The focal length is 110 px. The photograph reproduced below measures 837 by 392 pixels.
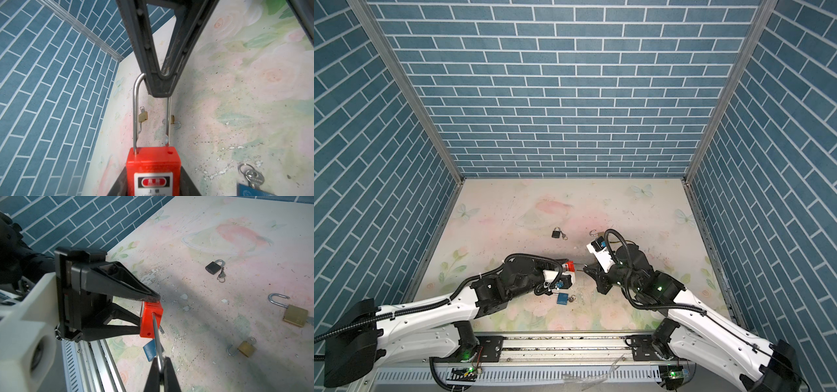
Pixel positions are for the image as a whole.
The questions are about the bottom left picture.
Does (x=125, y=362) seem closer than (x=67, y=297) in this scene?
No

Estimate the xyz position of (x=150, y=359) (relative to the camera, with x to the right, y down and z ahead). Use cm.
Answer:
(-1.5, 14.0, 25.4)

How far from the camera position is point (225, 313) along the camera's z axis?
26.2 centimetres

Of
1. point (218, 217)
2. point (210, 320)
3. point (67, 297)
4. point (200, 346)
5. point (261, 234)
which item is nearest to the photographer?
point (67, 297)

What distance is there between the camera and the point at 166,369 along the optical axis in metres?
0.07

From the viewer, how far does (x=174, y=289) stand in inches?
13.63

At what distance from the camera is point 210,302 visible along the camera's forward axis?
0.29m

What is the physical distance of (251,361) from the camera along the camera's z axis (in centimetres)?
20.3

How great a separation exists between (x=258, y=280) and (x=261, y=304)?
6.5 cm

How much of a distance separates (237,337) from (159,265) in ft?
1.01

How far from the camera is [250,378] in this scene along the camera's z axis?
19.2 centimetres

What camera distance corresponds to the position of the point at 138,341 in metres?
0.30

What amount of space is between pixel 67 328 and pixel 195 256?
378 mm

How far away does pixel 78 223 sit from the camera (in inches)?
21.23

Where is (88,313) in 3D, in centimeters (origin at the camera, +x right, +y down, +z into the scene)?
(-7.8, 2.0, 13.1)

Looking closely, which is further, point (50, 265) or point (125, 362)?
point (125, 362)

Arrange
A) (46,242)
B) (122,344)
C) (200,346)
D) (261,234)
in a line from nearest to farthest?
(200,346) < (122,344) < (261,234) < (46,242)

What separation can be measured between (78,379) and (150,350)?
0.712 feet

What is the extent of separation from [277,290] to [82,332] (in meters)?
0.38

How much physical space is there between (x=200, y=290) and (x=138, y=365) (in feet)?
0.79

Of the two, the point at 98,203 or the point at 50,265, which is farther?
the point at 98,203

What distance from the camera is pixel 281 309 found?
0.751ft

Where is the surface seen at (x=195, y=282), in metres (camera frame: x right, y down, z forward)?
(0.113, -0.030, 0.333)
